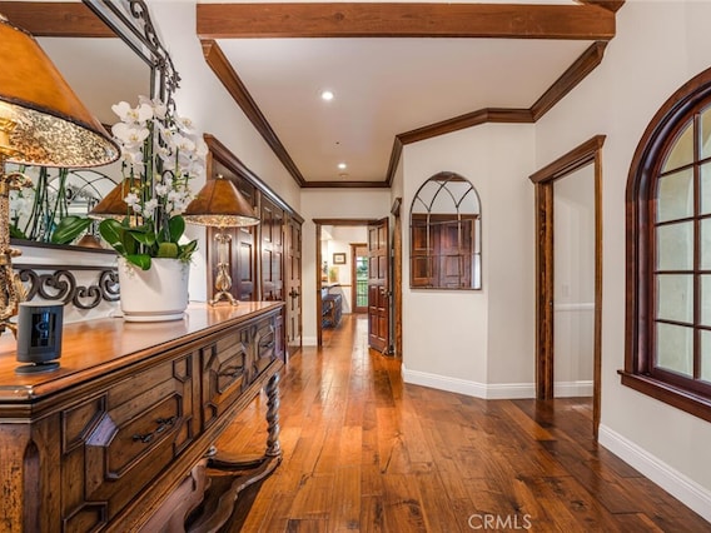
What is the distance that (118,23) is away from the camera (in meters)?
1.59

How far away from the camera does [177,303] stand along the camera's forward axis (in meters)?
1.37

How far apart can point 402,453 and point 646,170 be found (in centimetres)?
227

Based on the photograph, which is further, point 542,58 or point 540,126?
point 540,126

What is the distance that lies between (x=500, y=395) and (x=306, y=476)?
206 cm

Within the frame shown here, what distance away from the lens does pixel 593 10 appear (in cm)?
233

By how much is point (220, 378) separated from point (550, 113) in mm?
3325

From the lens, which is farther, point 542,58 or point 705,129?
point 542,58

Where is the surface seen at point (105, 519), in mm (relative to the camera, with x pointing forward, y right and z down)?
(764, -491, 500)

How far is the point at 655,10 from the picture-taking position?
6.60ft

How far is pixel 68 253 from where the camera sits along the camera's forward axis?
51.9 inches

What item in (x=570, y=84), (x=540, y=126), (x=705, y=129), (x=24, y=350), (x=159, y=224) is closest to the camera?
(x=24, y=350)

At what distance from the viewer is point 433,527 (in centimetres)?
171

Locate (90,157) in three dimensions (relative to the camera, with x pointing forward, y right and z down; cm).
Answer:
(110, -75, -31)

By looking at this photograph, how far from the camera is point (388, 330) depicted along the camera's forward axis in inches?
212

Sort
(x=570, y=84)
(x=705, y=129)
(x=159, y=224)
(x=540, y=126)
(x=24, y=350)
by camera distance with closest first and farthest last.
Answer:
(x=24, y=350), (x=159, y=224), (x=705, y=129), (x=570, y=84), (x=540, y=126)

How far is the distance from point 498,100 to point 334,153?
211cm

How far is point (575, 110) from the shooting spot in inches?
110

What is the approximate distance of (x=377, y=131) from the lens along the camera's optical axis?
4024mm

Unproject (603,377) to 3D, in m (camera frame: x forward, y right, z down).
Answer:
(2.47, 1.69, 0.75)

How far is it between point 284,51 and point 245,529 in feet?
9.22

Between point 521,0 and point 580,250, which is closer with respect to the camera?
point 521,0

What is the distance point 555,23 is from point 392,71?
43.7 inches
